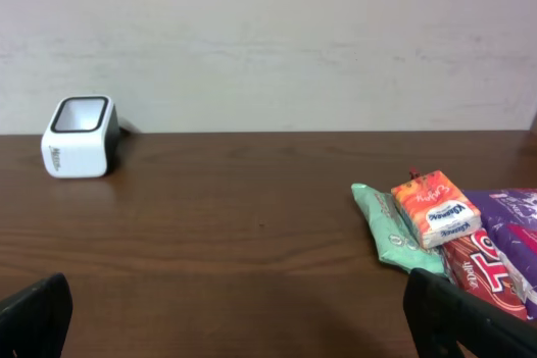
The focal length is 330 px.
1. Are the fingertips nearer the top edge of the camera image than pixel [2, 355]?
yep
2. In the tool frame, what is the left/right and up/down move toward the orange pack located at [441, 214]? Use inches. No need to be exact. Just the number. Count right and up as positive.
+8, -3
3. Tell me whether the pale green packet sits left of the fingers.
nope
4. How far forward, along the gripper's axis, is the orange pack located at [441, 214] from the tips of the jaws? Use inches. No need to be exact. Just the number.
8
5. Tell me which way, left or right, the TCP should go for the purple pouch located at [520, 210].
right
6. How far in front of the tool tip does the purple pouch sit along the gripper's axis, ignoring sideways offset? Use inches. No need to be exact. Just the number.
8
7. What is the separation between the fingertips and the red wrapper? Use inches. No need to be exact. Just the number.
11
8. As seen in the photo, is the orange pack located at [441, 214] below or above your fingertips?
above
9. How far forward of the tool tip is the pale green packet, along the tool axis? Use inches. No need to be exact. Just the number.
7
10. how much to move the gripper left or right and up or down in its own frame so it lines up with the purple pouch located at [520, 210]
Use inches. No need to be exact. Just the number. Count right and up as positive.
+11, -3
